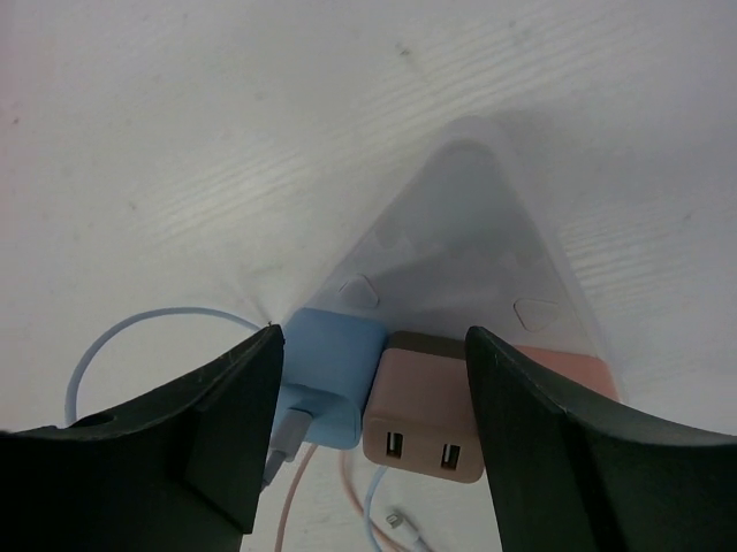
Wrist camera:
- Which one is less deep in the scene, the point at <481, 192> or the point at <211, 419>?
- the point at <211, 419>
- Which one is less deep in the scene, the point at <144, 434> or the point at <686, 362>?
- the point at <144, 434>
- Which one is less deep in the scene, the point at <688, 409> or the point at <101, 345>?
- the point at <688, 409>
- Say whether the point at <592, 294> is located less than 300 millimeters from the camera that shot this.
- yes
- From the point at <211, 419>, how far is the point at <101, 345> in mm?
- roughly 216 millimeters
